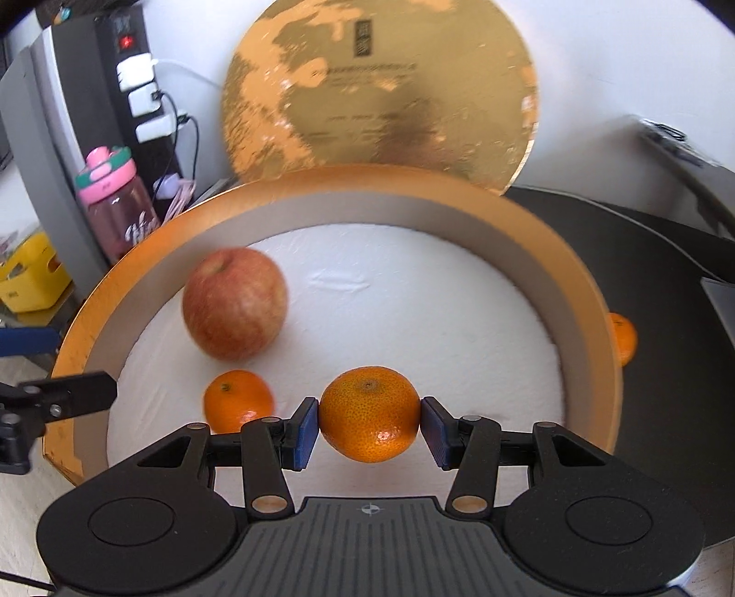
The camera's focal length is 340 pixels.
Question: Can you tell how far the spot at pixel x=367, y=51 is from the camera? Reply in plain English.
Answer: The depth is 0.278 meters.

Question: hey which is further back, the spot at pixel x=333, y=174 or the spot at pixel x=531, y=199
Reply in plain English.
Answer: The spot at pixel x=531, y=199 is deeper.

Question: Nearer to camera: the spot at pixel x=135, y=178, or the spot at pixel x=247, y=179? Reply in plain English.
Answer: The spot at pixel x=135, y=178 is nearer the lens.

Question: Which is closer to the camera if you compare the spot at pixel x=459, y=143 and the spot at pixel x=631, y=225? Reply in plain English.
Answer: Looks like the spot at pixel x=459, y=143.

Question: Based on this photo, what's the distance between the spot at pixel x=531, y=199 and the spot at pixel x=333, y=174? Reply in plain English.
Answer: ~0.271 meters

